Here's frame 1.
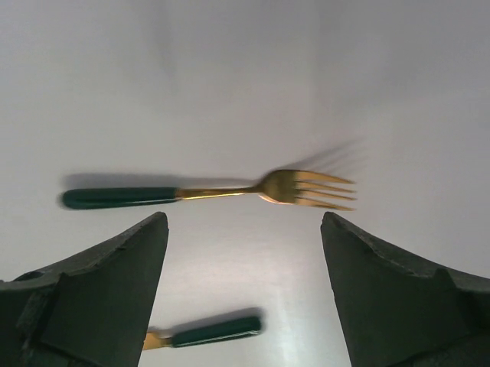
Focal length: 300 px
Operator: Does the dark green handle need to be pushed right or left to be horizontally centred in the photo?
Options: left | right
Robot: right
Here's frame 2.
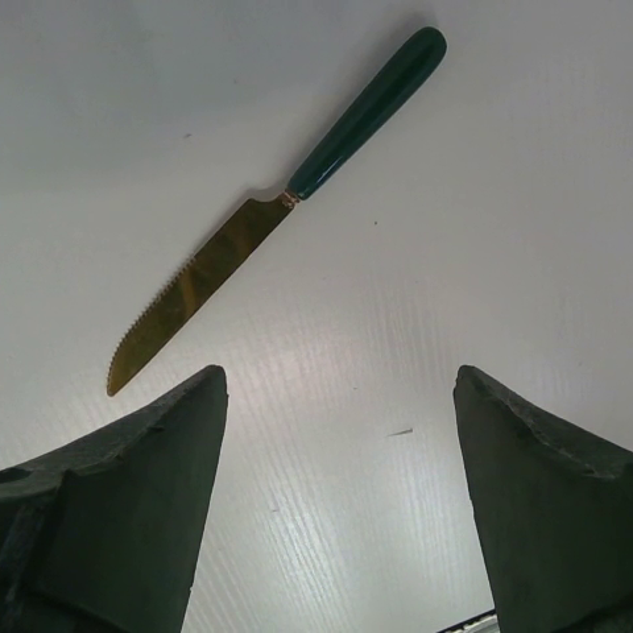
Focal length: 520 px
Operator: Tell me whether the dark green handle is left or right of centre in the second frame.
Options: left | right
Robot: right
